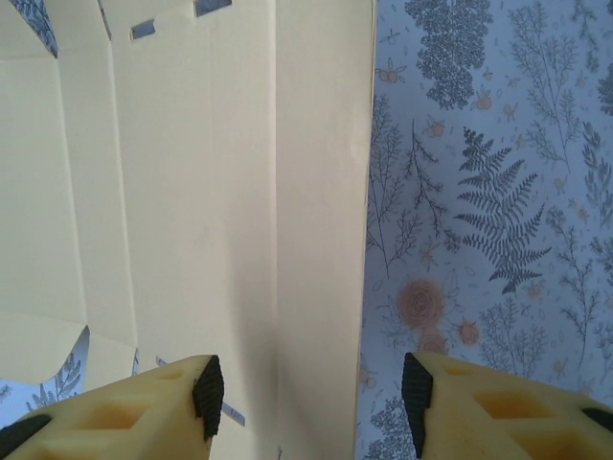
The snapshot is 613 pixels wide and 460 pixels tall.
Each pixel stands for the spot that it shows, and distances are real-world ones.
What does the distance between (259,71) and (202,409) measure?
0.084 metres

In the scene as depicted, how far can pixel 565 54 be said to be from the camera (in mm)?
370

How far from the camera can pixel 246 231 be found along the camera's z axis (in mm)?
118

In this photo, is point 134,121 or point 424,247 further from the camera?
point 424,247

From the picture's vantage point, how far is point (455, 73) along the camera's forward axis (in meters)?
0.337

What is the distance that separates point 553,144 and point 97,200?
1.295ft

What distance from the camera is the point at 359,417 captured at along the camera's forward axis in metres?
0.306

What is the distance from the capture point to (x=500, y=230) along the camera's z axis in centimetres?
34.5

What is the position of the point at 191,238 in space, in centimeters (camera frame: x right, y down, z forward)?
(-4.6, 0.3, 14.4)

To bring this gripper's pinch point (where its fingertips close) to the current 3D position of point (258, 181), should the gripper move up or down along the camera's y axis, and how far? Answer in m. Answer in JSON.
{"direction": "up", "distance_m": 0.050}

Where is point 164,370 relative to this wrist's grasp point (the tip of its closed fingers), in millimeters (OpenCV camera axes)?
(-33, -5, -13)

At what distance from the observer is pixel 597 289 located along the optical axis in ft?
1.224

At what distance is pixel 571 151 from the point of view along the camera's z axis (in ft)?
1.211

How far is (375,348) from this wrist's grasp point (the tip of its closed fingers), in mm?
233

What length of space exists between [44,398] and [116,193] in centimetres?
17.6

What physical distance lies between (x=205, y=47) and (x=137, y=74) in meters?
0.045

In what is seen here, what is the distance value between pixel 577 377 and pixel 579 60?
0.316 metres

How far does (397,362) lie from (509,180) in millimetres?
198

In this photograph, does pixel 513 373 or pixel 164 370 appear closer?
pixel 164 370

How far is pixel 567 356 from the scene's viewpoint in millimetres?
362

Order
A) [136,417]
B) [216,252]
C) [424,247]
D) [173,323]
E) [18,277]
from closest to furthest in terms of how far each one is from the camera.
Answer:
[136,417], [216,252], [173,323], [18,277], [424,247]

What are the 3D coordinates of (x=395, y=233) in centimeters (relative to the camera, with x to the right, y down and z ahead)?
(7.3, 0.3, 31.8)

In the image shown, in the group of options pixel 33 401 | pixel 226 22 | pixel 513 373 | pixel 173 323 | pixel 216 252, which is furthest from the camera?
pixel 513 373

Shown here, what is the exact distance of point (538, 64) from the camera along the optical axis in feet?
1.185

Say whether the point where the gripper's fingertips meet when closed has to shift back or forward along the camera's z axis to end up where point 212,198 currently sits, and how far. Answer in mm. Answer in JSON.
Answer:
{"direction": "forward", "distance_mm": 36}

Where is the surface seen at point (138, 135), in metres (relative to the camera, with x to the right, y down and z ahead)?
(-0.070, -0.039, 0.153)
